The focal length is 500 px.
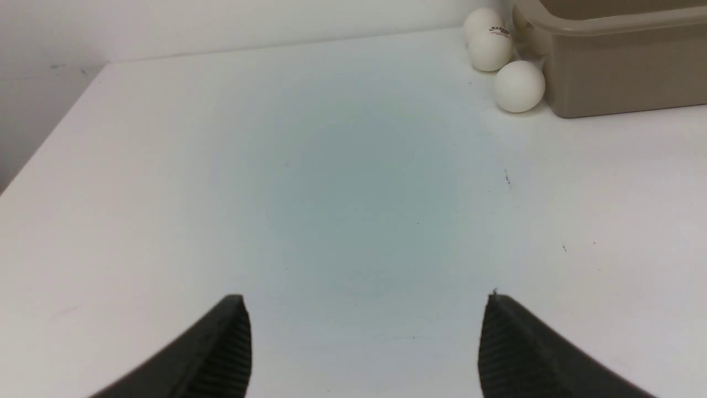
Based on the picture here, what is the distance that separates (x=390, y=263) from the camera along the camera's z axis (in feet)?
1.06

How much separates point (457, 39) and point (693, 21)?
25.5cm

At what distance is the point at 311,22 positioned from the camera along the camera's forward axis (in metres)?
0.55

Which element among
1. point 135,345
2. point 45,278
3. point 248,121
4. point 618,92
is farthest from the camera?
point 248,121

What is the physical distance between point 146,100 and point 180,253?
0.24 metres

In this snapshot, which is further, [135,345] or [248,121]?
[248,121]

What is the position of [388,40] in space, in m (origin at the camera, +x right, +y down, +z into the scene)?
(0.037, -0.186, 0.564)

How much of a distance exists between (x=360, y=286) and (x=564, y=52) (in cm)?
22.4

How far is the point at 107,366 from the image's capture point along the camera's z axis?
0.28 m

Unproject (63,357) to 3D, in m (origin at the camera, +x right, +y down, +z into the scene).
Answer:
(-0.169, 0.088, 0.291)

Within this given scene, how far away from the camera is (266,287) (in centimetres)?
31.7

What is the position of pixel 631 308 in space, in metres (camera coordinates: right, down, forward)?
(0.156, 0.058, 0.283)

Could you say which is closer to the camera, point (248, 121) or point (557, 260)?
point (557, 260)

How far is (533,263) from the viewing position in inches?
12.31

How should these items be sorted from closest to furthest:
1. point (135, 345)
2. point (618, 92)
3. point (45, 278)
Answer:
point (135, 345)
point (45, 278)
point (618, 92)

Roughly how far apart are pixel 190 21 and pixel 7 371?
39.4cm

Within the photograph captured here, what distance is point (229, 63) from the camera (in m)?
0.56

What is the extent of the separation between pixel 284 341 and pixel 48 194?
0.843 ft

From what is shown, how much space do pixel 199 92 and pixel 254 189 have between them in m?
0.18

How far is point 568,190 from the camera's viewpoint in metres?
0.36

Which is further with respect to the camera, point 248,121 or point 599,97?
point 248,121

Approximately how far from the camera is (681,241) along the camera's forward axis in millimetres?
316

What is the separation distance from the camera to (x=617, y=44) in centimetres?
35.4
